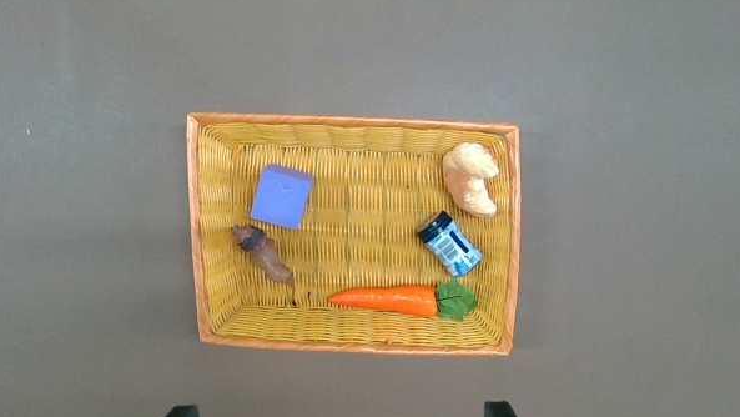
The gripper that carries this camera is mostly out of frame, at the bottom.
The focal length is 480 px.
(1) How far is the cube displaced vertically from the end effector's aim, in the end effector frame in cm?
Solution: up by 6.5 centimetres
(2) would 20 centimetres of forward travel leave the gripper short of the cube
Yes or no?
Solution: yes
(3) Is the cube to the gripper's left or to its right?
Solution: left
